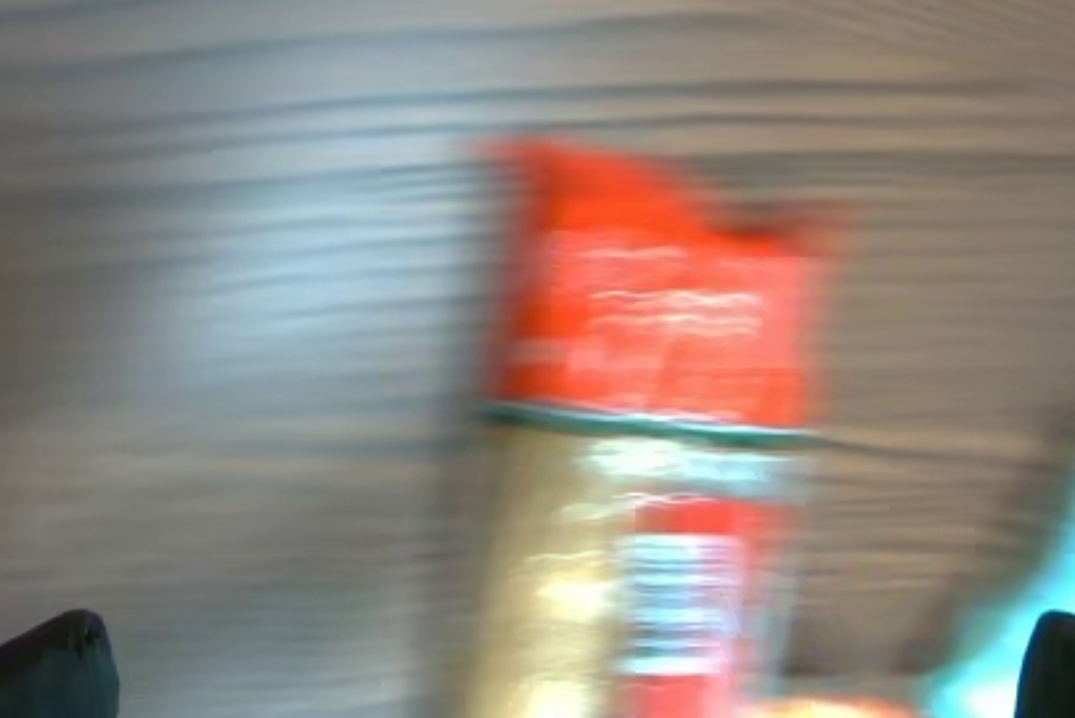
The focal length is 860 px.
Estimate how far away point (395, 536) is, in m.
0.213
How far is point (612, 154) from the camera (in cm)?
22.7
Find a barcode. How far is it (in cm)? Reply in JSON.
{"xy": [684, 565], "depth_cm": 20.1}
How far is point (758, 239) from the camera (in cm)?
21.0
